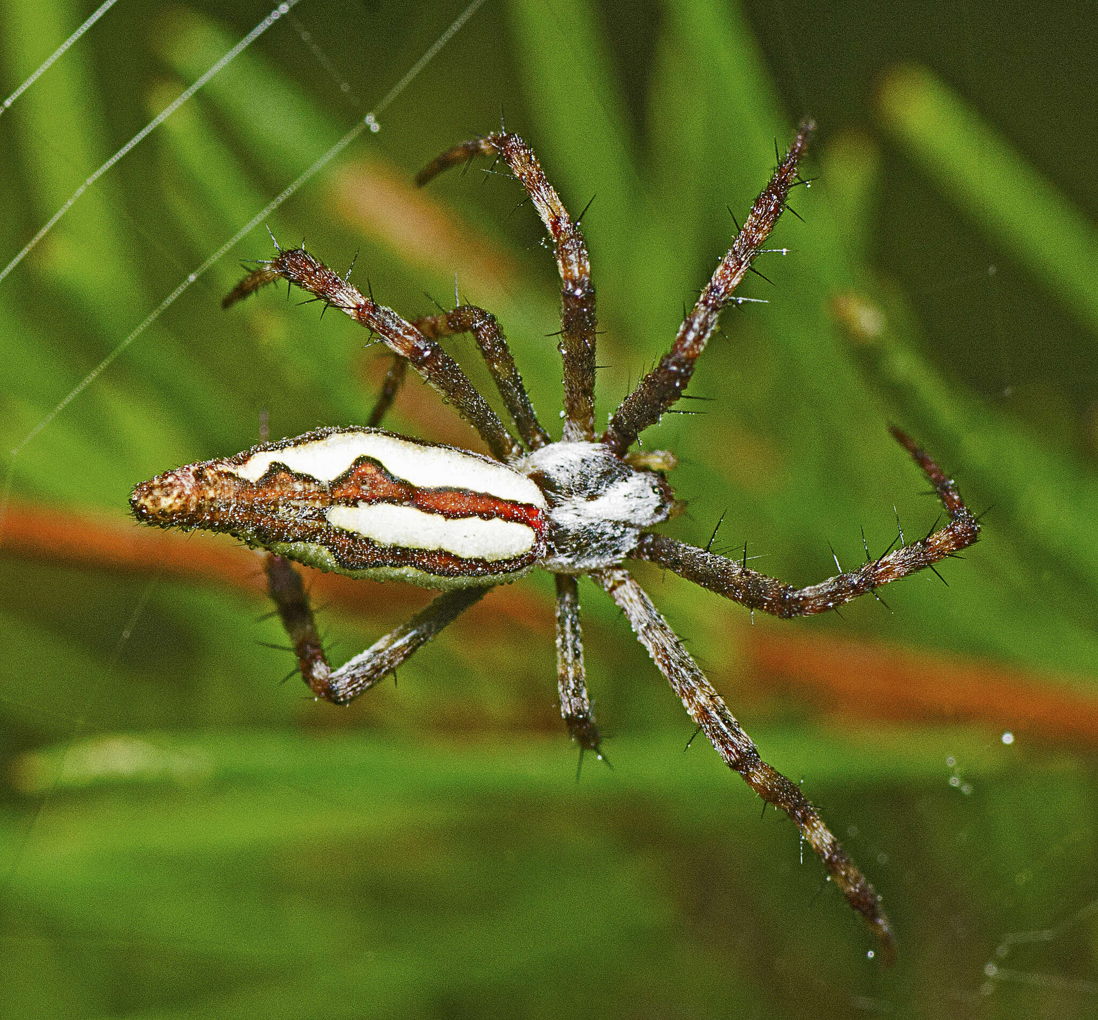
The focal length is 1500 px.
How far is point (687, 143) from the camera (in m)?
0.04
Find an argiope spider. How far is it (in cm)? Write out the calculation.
Location: (519, 497)
Endpoints: (170, 471), (902, 576)
Span in pixels = √((902 - 170)² + (576 - 471)²) = 739 px
Real span ≈ 2.2 cm
Distance = focal length · real span / span in pixels = 1500 · 2.2 / 739 = 4.5 cm
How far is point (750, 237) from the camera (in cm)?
4.5
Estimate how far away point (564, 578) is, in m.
0.05
